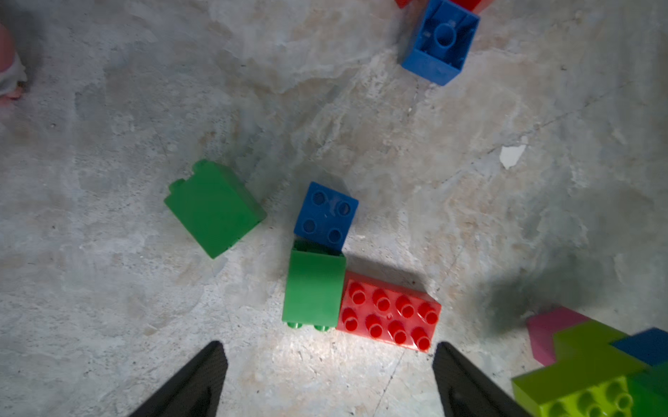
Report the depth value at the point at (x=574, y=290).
around 18 cm
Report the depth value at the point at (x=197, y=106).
around 15 cm
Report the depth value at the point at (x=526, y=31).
around 17 cm
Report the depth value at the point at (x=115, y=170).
around 15 cm
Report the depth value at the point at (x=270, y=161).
around 16 cm
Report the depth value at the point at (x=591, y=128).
around 18 cm
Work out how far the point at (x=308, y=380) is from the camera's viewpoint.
around 17 cm
